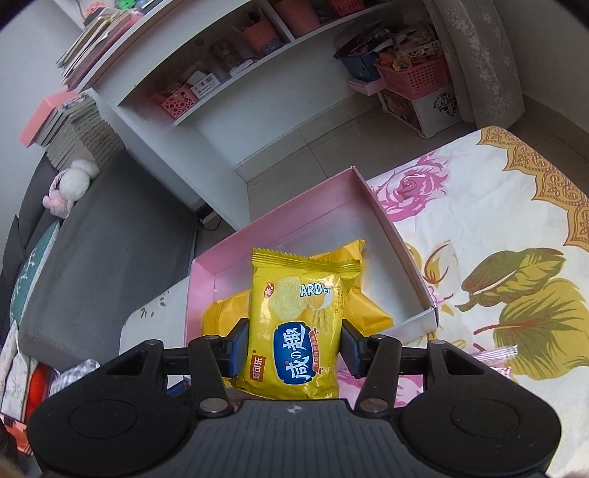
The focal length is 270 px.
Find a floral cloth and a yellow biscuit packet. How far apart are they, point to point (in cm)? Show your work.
Floral cloth: at (491, 223), depth ≈ 22.0 cm
Yellow biscuit packet: at (297, 298), depth ≈ 13.8 cm
Offset in the image plane ≈ 20.2 cm
Depth offset = 22.0 - 13.8 = 8.2 cm
Straight-line distance = √(offset in the image plane² + depth offset²) = √(20.2² + 8.2²) = 21.8 cm
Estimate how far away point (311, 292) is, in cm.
13.8
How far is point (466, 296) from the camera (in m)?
0.204
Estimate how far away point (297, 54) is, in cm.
83.6
